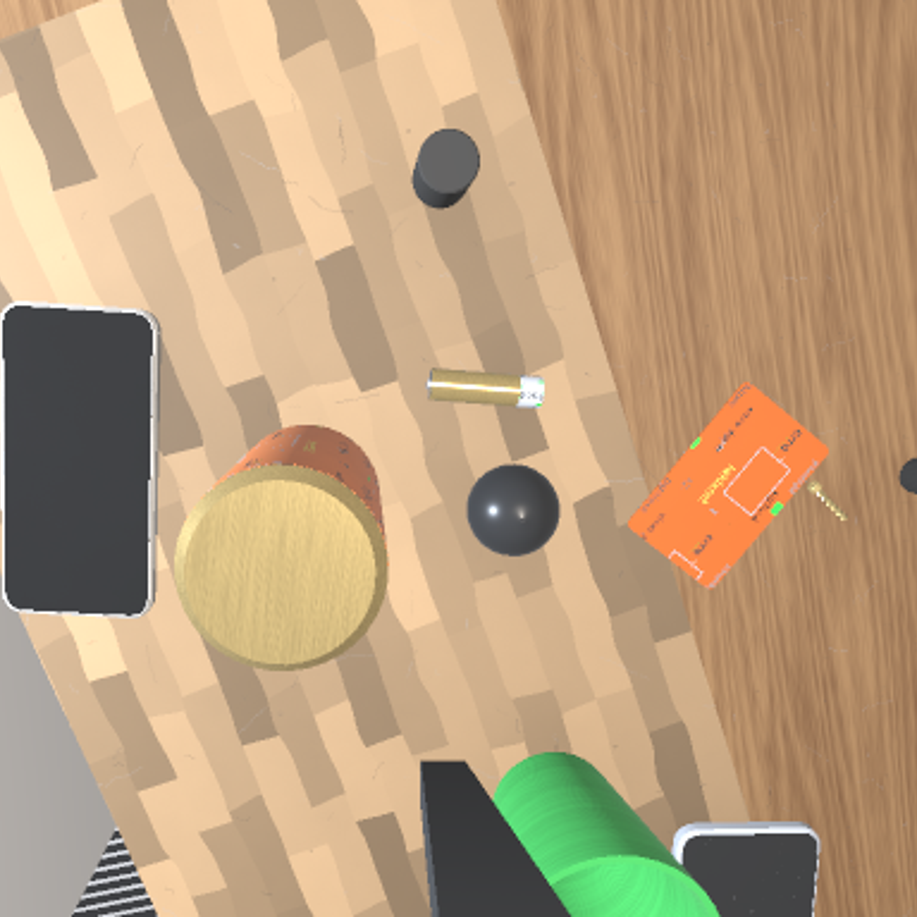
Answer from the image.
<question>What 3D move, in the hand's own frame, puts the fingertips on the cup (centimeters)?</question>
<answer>To land the fingertips on the cup, translate the gripper 11.2 centimeters to the right, 12.2 centimeters down and 14.8 centimeters forward.</answer>
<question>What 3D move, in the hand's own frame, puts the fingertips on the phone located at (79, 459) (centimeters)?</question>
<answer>To land the fingertips on the phone located at (79, 459), translate the gripper 10.2 centimeters to the left, 1.4 centimeters up and 21.9 centimeters forward.</answer>
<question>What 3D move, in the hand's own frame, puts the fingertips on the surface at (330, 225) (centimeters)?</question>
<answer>To land the fingertips on the surface at (330, 225), translate the gripper 1.0 centimeters to the right, 11.6 centimeters up and 23.2 centimeters forward.</answer>
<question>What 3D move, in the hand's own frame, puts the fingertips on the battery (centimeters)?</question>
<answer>To land the fingertips on the battery, translate the gripper 7.8 centimeters to the right, 4.6 centimeters up and 21.6 centimeters forward.</answer>
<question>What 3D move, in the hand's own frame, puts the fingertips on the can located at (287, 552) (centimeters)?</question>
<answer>To land the fingertips on the can located at (287, 552), translate the gripper 0.2 centimeters to the right, 0.6 centimeters up and 10.6 centimeters forward.</answer>
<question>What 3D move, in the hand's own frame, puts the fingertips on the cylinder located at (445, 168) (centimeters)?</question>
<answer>To land the fingertips on the cylinder located at (445, 168), translate the gripper 5.7 centimeters to the right, 13.3 centimeters up and 19.8 centimeters forward.</answer>
